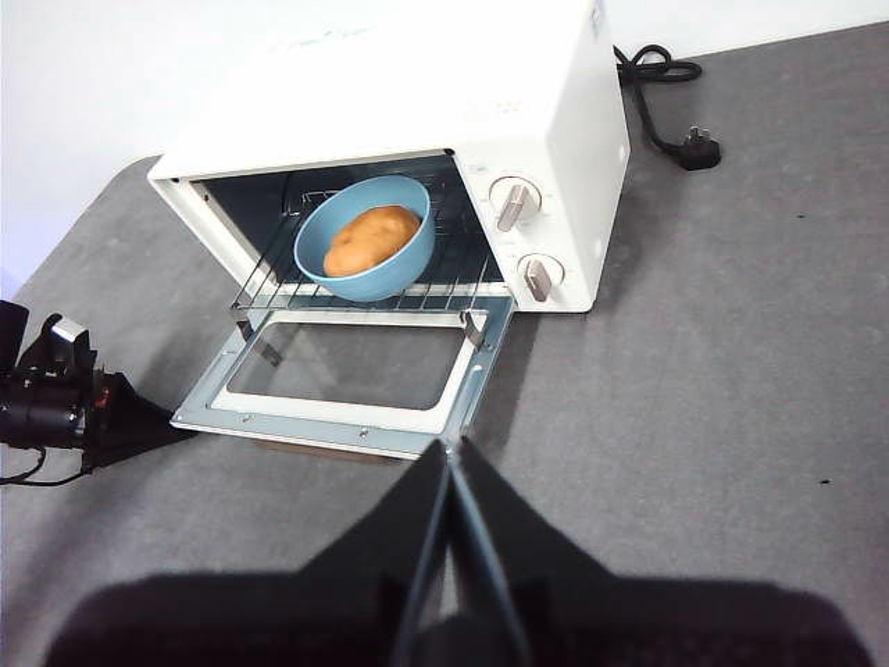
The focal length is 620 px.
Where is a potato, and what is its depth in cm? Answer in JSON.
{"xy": [378, 232], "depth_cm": 49.5}
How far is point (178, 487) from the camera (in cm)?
58.1
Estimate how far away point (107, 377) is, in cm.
55.6
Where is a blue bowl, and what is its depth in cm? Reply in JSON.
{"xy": [391, 277], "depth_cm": 48.4}
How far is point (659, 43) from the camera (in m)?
0.730
